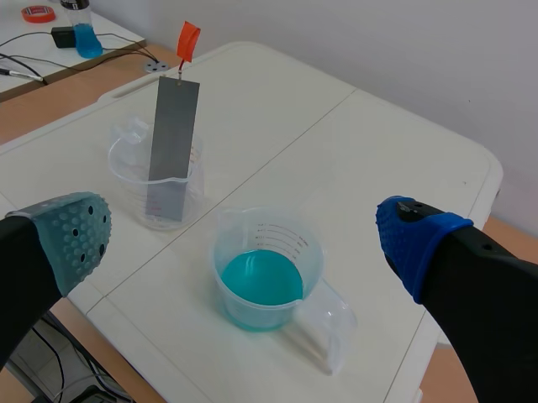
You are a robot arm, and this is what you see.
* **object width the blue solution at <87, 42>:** 6 cm.
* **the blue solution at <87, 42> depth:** 94 cm.
